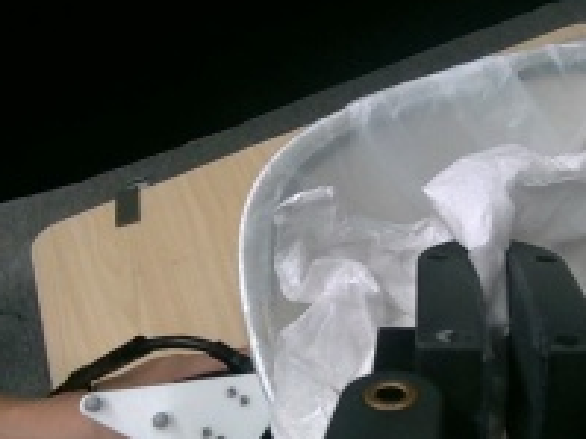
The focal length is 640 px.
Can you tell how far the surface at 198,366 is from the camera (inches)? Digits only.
13.0
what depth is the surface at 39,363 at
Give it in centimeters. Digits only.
136.8
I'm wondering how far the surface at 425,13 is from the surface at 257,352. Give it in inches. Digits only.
54.5
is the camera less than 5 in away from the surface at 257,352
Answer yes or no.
No.
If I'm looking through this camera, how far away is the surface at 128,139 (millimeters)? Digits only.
1413
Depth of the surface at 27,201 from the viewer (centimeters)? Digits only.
164.3
